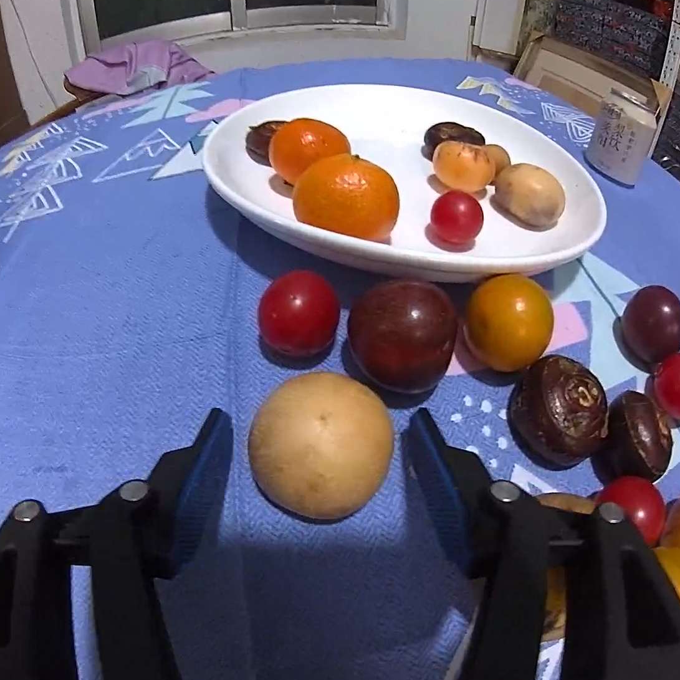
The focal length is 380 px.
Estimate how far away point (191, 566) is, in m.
0.098
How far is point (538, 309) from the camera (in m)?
0.124
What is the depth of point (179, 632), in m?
0.083
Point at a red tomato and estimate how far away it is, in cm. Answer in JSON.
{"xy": [298, 312], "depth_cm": 13.3}
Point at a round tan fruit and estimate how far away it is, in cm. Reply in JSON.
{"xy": [321, 444], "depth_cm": 9.4}
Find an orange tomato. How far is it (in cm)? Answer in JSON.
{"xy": [508, 321], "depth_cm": 12.4}
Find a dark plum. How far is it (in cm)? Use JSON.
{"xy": [402, 335], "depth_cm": 12.1}
